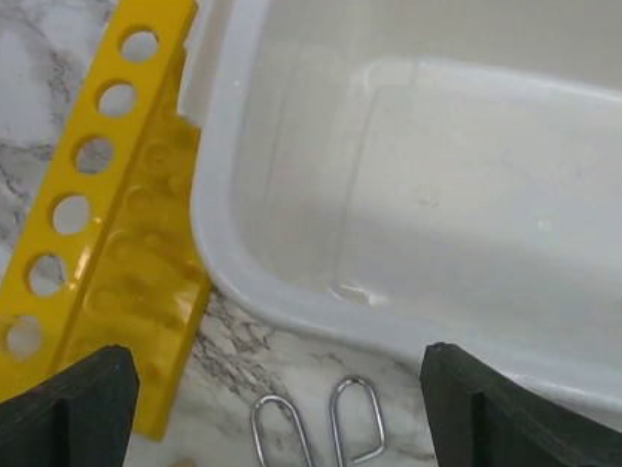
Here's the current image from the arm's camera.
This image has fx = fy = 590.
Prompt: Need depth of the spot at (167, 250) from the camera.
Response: Somewhere near 35.6 centimetres.

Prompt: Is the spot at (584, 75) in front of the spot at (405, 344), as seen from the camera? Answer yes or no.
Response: No.

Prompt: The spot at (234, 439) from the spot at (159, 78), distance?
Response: Somewhere around 20.7 centimetres.

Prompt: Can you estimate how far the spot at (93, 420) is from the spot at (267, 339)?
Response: Around 24.2 centimetres, point to point.

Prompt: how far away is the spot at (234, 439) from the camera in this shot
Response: About 33.9 centimetres.

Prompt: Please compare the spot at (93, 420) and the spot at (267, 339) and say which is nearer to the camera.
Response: The spot at (93, 420) is closer.

